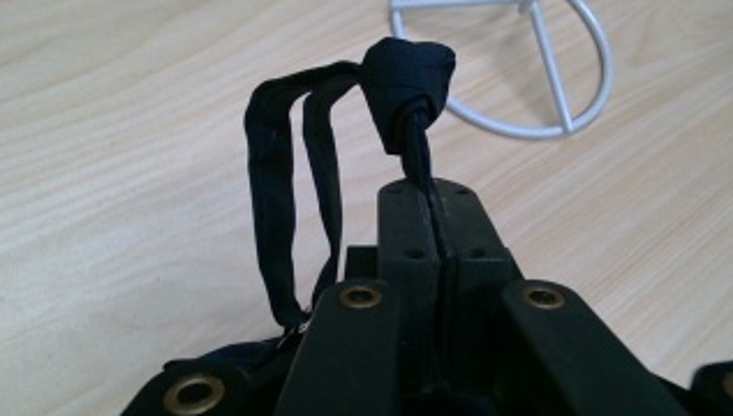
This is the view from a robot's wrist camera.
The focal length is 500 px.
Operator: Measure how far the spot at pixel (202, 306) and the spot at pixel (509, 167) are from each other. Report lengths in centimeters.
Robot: 16.1 centimeters
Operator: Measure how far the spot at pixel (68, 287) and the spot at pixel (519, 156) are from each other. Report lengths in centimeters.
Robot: 21.1 centimeters
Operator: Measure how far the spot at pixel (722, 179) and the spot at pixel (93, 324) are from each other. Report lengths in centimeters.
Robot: 33.3 centimeters
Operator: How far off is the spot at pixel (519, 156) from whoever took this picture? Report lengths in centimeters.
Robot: 26.0 centimeters
